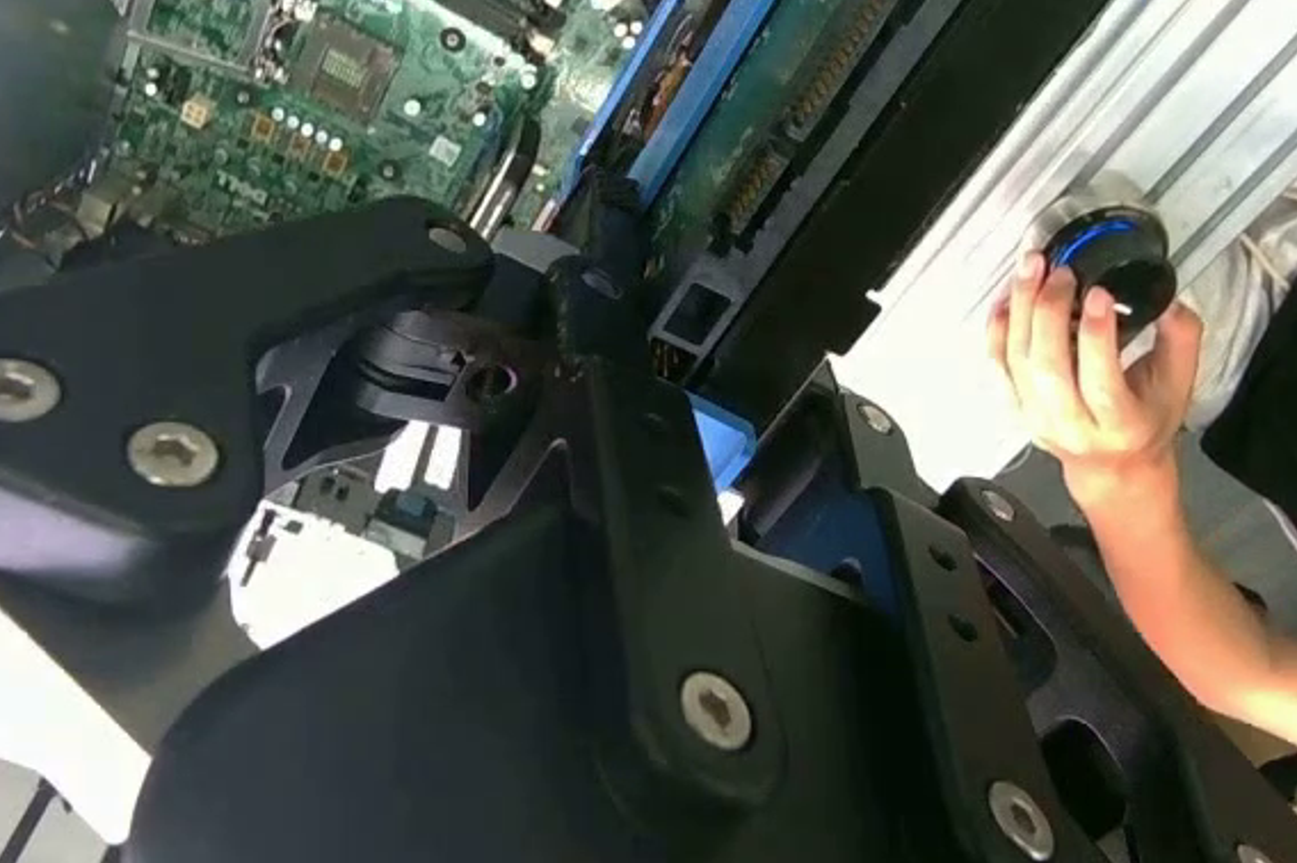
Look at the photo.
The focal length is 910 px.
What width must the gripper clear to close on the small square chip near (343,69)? Looks like 1.6 in.
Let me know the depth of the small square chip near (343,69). Roughly 16.5 in from the viewpoint.
